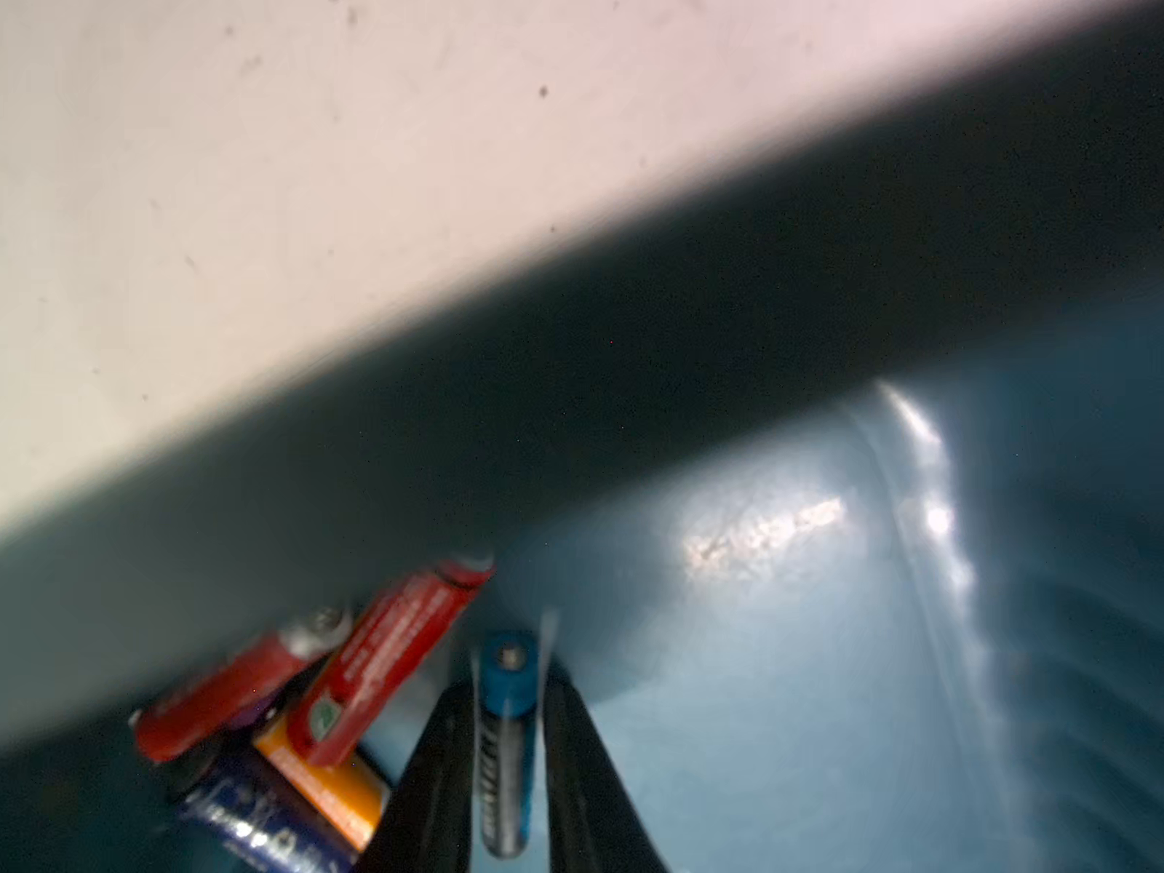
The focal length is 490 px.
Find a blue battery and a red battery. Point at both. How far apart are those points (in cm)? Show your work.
Blue battery: at (508, 689), depth ≈ 8.0 cm
Red battery: at (415, 610), depth ≈ 7.0 cm
Difference in the image plane ≈ 2.0 cm
Depth difference = 8.0 - 7.0 = 1.0 cm
Total distance = √(difference in the image plane² + depth difference²) = √(2.0² + 1.0²) = 2.2 cm
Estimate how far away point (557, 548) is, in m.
0.078
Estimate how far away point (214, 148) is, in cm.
6.4
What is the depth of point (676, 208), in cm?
6.4
